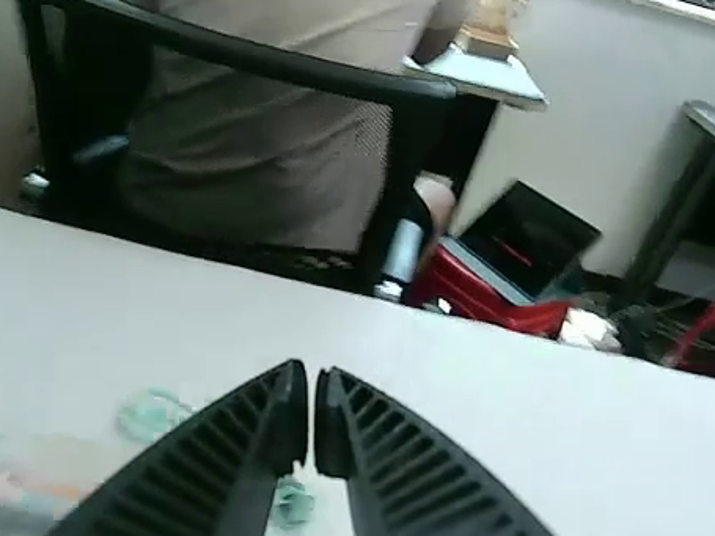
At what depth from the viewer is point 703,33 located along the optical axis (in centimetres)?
208.5

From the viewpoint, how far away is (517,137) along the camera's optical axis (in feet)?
7.449

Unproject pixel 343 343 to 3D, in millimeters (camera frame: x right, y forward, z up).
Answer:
(-11, 558, -60)

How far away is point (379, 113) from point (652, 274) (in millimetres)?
1785

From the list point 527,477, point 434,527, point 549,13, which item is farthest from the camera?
point 549,13

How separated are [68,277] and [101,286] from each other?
1.02 inches

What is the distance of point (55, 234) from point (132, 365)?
0.176 metres

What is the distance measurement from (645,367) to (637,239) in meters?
1.864

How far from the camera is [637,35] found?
6.909 ft

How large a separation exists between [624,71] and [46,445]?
2.119m

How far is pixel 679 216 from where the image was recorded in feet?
7.150

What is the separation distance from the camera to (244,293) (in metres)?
0.582

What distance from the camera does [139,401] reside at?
44.5 centimetres

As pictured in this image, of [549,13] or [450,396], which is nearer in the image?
[450,396]

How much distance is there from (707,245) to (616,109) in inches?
20.16

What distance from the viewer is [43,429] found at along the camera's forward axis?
1.331 ft

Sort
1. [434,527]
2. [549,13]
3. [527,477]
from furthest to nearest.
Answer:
[549,13], [527,477], [434,527]

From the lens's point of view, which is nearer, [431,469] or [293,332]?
[431,469]

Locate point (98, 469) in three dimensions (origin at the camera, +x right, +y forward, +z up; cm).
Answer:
(-14.5, 39.2, -11.2)

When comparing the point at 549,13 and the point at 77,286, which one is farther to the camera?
the point at 549,13

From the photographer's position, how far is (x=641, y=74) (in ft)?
7.053

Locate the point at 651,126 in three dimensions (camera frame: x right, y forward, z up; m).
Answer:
(0.903, 2.213, 0.435)

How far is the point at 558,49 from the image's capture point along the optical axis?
2.145 metres
